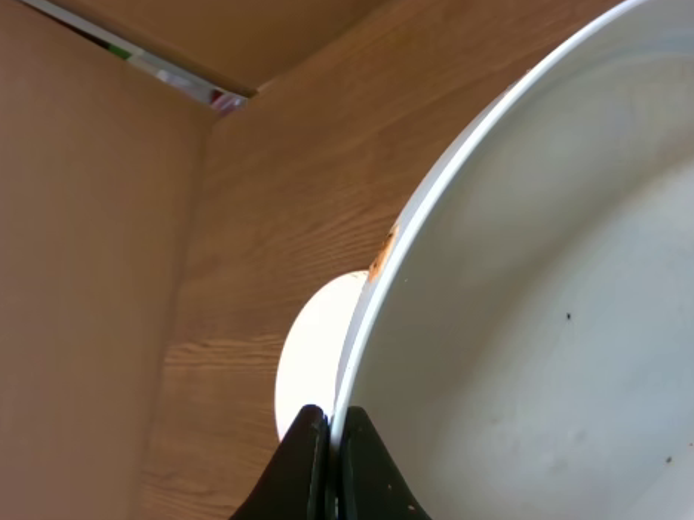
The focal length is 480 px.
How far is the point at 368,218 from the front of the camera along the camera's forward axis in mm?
458

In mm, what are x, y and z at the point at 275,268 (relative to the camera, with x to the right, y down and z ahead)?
(-83, 10, 551)

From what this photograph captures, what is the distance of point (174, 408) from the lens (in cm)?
63.2

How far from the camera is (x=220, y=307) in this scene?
2.030 feet

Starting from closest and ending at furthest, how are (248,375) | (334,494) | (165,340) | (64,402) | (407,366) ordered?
(334,494), (407,366), (248,375), (64,402), (165,340)

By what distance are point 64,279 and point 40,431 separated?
7.61 inches

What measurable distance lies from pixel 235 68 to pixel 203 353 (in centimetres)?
42.0

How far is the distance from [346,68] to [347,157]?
127 mm

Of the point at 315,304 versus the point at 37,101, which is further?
the point at 37,101

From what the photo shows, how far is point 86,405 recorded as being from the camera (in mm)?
619

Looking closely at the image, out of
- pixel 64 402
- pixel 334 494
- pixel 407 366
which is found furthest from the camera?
pixel 64 402

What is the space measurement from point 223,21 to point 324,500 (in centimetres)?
67.1

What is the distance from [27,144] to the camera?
62.1cm

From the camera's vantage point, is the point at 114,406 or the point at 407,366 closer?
the point at 407,366

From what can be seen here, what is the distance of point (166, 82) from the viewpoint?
771 millimetres

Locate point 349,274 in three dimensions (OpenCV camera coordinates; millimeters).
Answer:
(2, 13, 434)

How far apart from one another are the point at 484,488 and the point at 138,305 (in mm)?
660

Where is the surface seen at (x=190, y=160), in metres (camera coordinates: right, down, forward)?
(-0.255, -0.162, 0.776)

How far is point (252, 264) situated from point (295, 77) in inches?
10.35

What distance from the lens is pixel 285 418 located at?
17.14 inches

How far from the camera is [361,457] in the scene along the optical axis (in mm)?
72

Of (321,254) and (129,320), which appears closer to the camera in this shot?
(321,254)

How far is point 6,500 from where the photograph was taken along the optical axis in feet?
1.799
